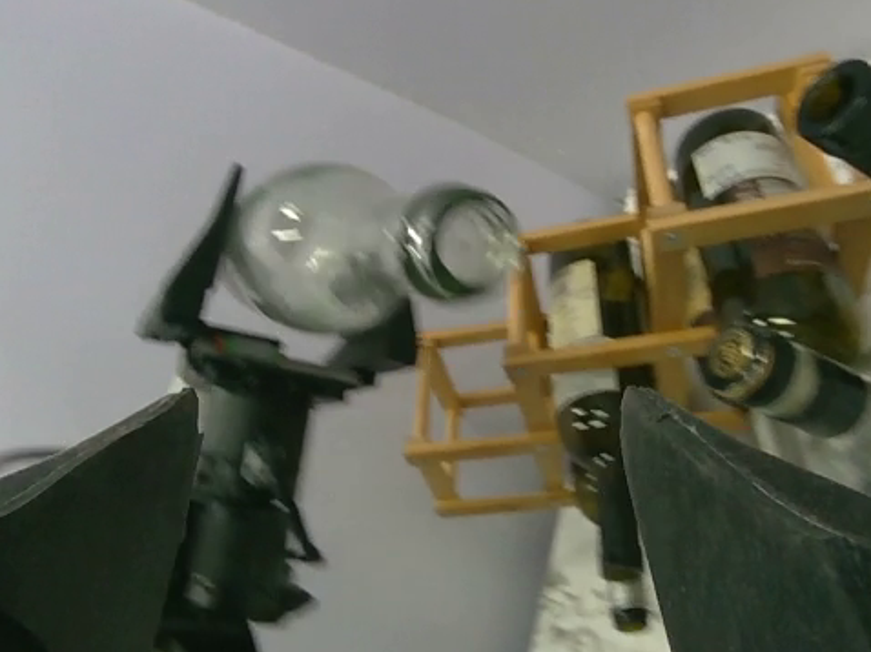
Q1. Would the wine rack located at (850, 210) be left of centre in a horizontally flipped copy of this image?
A1. yes

Q2. Suppose a sheet of paper hides the photo's left half. Would most of the wine rack located at (850, 210) be hidden?
A2. no

